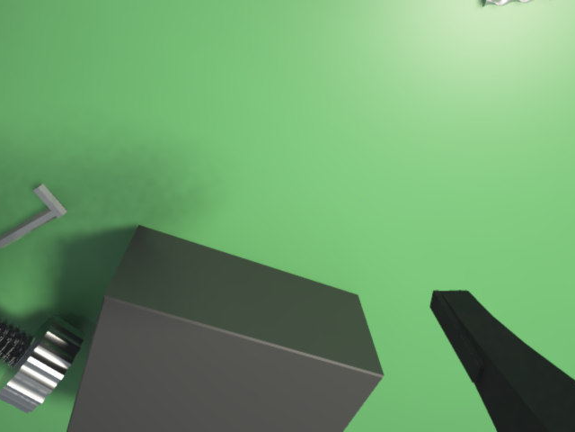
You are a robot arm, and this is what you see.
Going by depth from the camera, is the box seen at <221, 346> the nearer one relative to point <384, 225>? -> yep
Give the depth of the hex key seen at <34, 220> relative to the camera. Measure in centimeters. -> 21.1 cm
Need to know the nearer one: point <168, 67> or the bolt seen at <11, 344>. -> point <168, 67>
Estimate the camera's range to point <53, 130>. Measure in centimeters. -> 19.6 cm
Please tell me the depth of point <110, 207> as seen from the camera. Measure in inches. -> 8.5 in
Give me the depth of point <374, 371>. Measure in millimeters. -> 199 mm
